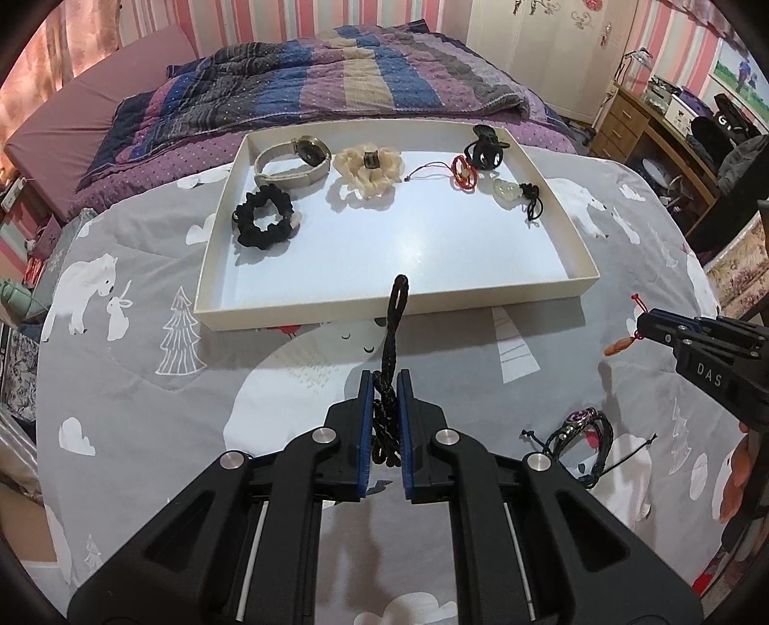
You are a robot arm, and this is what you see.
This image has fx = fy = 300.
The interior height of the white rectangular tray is 3 cm.
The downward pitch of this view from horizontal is 64°.
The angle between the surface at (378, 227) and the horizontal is 1°.
